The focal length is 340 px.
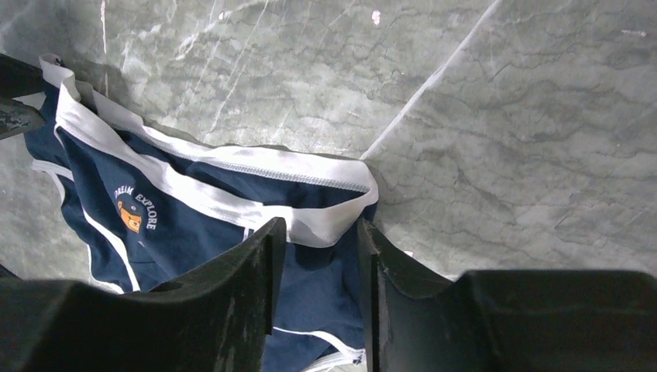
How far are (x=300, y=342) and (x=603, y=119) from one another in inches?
7.13

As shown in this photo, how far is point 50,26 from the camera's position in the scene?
0.215 m

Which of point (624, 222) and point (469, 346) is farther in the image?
point (624, 222)

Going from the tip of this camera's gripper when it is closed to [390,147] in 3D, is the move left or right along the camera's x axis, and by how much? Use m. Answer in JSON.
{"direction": "right", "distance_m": 0.031}

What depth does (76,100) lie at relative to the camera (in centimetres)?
19.8

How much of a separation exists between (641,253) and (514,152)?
60 mm

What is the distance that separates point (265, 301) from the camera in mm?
108

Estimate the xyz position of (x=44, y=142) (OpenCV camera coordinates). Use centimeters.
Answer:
(-20.9, -3.0, 23.9)

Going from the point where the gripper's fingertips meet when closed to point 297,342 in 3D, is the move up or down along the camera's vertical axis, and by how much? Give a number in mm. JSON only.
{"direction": "down", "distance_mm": 75}

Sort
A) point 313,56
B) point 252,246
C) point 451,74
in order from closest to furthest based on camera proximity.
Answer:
point 252,246 → point 451,74 → point 313,56

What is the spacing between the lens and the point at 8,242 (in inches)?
13.81

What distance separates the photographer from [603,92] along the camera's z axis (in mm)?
115

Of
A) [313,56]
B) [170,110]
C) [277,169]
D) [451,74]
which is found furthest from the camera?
[170,110]

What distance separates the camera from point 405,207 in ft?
0.520

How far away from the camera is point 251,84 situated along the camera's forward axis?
0.170 metres

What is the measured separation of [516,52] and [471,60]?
0.015m

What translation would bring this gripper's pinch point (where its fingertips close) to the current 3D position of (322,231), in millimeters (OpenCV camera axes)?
(0, 4, 14)

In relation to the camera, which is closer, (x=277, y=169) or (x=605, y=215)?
(x=605, y=215)

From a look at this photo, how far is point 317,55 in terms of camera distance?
15.1 centimetres

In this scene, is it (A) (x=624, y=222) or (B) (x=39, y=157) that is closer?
(A) (x=624, y=222)

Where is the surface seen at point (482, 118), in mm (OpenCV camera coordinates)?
(59, -26, 133)

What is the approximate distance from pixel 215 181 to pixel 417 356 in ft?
0.531

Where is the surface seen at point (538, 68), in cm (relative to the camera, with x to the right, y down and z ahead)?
(7.3, -4.2, 12.0)

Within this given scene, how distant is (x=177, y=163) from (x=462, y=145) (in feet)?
0.524

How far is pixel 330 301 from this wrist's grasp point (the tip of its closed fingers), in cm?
4.4

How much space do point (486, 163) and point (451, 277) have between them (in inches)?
2.31

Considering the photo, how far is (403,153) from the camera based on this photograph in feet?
0.493
